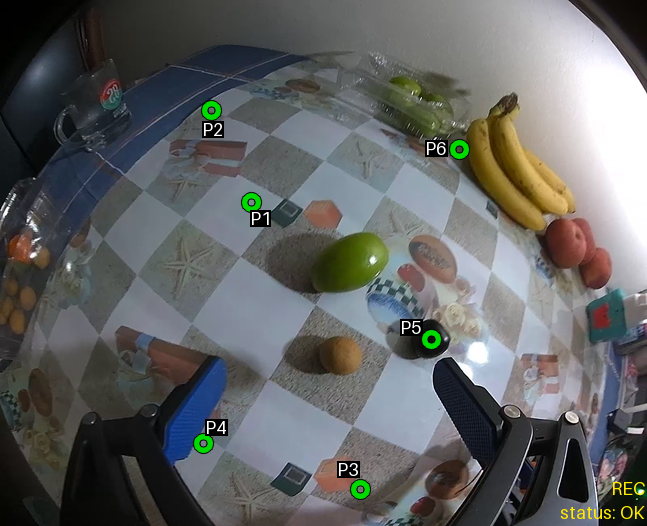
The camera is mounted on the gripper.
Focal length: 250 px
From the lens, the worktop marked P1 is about 20 cm away.
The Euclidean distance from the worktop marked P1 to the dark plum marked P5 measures 18 cm.
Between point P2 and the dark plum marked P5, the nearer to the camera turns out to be the dark plum marked P5.
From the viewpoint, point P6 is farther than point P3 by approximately 15 cm.
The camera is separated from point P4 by 13 cm.
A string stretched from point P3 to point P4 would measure 12 cm.
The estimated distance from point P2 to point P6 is 34 cm.
